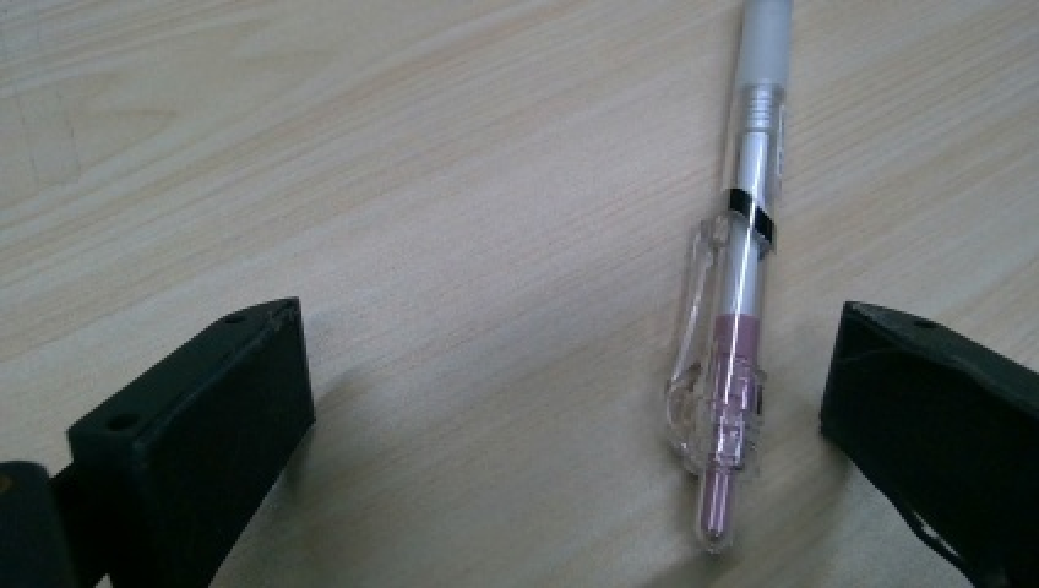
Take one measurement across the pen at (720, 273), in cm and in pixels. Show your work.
Actual span ≈ 1.5 cm
Opposite edges: (688, 271), (763, 277)
Span in pixels = sqrt((763 - 688)^2 + (277 - 271)^2) = 75 px
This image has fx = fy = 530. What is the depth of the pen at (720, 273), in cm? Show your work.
Depth = focal length * actual span / span in pixels = 530 * 1.5 / 75 = 10.6 cm
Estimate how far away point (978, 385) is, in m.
0.062
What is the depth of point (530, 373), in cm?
10.5
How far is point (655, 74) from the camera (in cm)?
13.5
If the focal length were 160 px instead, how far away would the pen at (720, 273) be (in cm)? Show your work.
Depth = focal length * actual span / span in pixels = 160 * 1.5 / 75 = 3.2 cm
